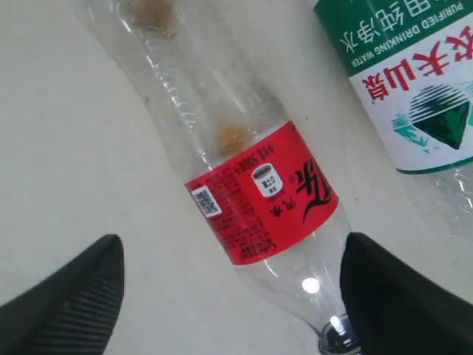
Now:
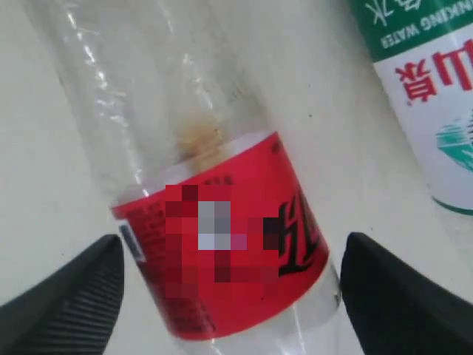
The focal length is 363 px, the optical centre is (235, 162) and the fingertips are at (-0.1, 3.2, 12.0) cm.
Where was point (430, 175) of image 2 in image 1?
[391, 150]
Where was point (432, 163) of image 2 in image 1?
[391, 141]
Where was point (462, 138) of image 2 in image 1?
[406, 121]
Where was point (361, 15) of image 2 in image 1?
[338, 47]
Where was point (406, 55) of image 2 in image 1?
[368, 70]
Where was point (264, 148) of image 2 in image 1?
[286, 129]
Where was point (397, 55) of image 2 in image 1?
[362, 71]
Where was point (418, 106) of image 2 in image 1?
[378, 103]
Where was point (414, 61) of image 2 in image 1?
[373, 74]
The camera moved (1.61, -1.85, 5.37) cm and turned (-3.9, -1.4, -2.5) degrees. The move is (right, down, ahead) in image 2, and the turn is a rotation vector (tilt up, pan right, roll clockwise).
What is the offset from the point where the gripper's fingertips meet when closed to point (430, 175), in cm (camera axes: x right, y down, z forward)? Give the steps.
In image 1: (391, 150)
Lens distortion: small
Without the rotation = (391, 150) rotated by (3.9, 1.4, 2.5) degrees = (403, 132)
Parallax in y = 132 - 175 = -43 px
Pixels from centre = 132 - 162 = -30 px
Depth = (focal length * move down - pixels from centre * move ahead) / parallax = (363 * (-1.85) - (-30) * 5.37) / (-43) = (-671.55 - (-161.1)) / (-43) = -510.45 / (-43) = 11.9 cm
Right of the camera = (x - centre x) * depth / focal length = (430 - 235) * 11.9 / 363 = 6.4 cm
Down from the camera = (y - centre y) * depth / focal length = (175 - 162) * 11.9 / 363 = 0.4 cm
Offset = (right, down, depth) - fingertips = (6.4, 0.4, 11.9) - (-0.1, 3.2, 12.0) = (6.5, -2.8, -0.1) cm
Would closing now pinch that exact spot? no
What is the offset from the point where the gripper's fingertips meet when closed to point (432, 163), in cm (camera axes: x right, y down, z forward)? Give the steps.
In image 1: (391, 141)
Lens distortion: small
Without the rotation = (391, 141) rotated by (3.9, 1.4, 2.5) degrees = (404, 123)
Parallax in y = 123 - 163 = -40 px
Pixels from centre = 123 - 162 = -39 px
Depth = (focal length * move down - pixels from centre * move ahead) / parallax = (363 * (-1.85) - (-39) * 5.37) / (-40) = (-671.55 - (-209.43)) / (-40) = -462.12 / (-40) = 11.6 cm
Right of the camera = (x - centre x) * depth / focal length = (432 - 235) * 11.6 / 363 = 6.3 cm
Down from the camera = (y - centre y) * depth / focal length = (163 - 162) * 11.6 / 363 = 0.0 cm
Offset = (right, down, depth) - fingertips = (6.3, 0.0, 11.6) - (-0.1, 3.2, 12.0) = (6.4, -3.2, -0.4) cm
Would closing now pinch that exact spot? no
